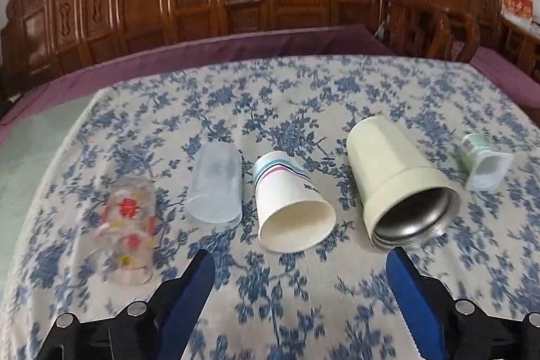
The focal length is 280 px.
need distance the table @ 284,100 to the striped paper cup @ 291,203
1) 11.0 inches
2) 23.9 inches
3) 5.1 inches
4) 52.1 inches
1) 11.0 inches

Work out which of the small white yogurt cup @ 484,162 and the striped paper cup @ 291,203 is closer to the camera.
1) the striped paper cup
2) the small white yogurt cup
1) the striped paper cup

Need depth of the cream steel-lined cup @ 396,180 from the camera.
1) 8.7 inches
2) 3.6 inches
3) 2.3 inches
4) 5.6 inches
1) 8.7 inches

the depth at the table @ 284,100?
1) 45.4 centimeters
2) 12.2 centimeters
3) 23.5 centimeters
1) 45.4 centimeters

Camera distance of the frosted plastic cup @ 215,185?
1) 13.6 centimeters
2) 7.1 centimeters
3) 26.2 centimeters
3) 26.2 centimeters

